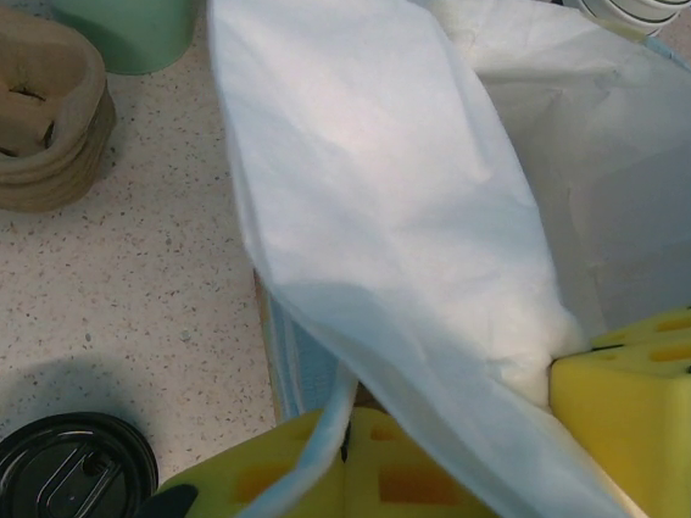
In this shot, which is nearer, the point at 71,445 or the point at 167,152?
the point at 71,445

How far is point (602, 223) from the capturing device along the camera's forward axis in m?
0.173

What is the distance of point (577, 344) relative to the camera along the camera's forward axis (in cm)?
11.9

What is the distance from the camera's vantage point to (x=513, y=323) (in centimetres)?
11.3

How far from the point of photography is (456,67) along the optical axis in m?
0.130

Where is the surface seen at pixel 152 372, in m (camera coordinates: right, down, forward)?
(-0.133, 0.078, 0.323)

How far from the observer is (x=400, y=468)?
0.228ft

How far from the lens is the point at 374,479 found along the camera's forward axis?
6.5 centimetres

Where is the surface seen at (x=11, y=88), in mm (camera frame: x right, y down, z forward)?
(-215, -110, 300)

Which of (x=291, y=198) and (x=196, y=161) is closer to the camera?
(x=291, y=198)

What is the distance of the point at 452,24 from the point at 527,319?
0.271 ft

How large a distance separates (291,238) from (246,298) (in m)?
0.272

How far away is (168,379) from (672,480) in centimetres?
30.1

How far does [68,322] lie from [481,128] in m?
0.305

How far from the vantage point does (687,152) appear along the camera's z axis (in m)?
0.153

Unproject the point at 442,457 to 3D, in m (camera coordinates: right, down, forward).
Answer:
(0.014, 0.030, 0.070)

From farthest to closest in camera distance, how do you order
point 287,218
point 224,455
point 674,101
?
point 674,101 > point 287,218 > point 224,455

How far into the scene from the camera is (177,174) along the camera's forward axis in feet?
1.197

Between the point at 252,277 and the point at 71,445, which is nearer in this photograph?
the point at 71,445

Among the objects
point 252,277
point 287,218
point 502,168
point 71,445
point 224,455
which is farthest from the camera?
point 252,277

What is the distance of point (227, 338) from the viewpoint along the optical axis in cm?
34.2

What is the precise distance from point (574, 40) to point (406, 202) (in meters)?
0.082

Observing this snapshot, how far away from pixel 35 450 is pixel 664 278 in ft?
1.011
